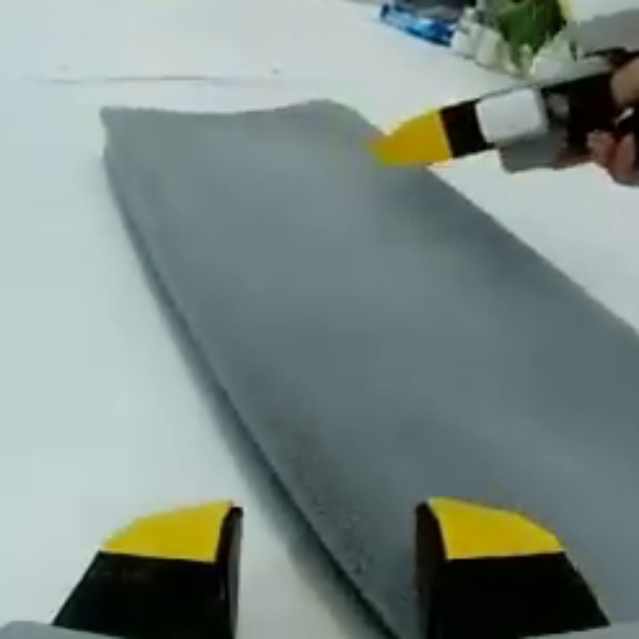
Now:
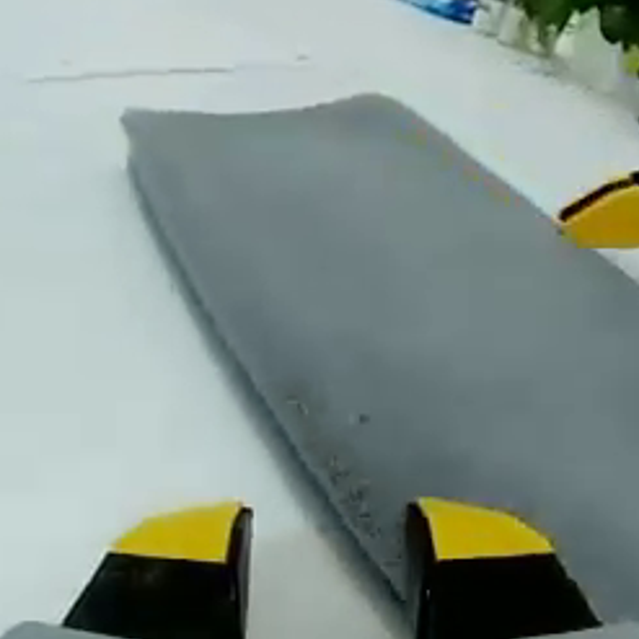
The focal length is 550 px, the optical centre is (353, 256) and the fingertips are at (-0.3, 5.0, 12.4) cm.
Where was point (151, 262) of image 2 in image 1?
[128, 262]
